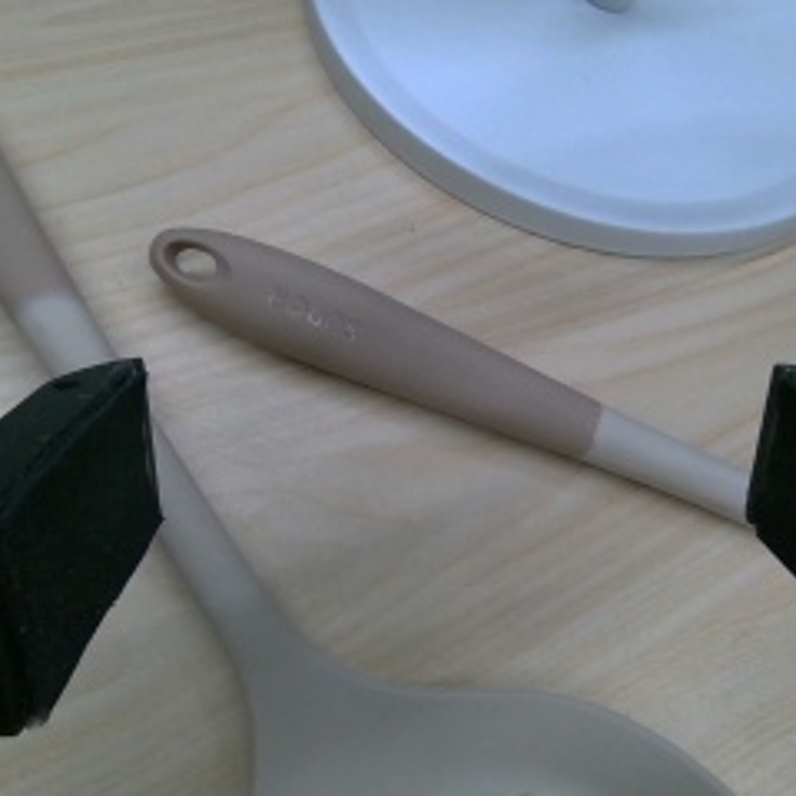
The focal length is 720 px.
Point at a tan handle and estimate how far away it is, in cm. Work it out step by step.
Position in the image: (280, 300)
Opposite edges: (154, 251), (594, 428)
Span in pixels = sqrt((594 - 154)**2 + (428 - 251)**2) = 474 px
True span ~ 11.6 cm
Depth = focal length * true span / span in pixels = 720 * 11.6 / 474 = 17.6 cm
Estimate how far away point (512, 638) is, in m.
0.164
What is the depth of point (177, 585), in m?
0.158
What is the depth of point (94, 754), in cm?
14.2
